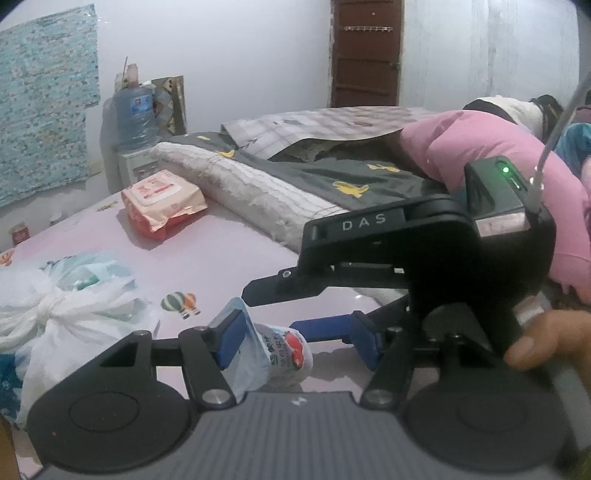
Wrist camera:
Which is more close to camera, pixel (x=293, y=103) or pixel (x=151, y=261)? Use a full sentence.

Of pixel (x=151, y=261) and pixel (x=293, y=103), the one nearer the lens is pixel (x=151, y=261).

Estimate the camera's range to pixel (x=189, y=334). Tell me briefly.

Pixel (x=189, y=334) lies at roughly 0.095 m from the camera.

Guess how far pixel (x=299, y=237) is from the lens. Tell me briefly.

The camera's distance to pixel (x=299, y=237) comes out to 0.319 m.

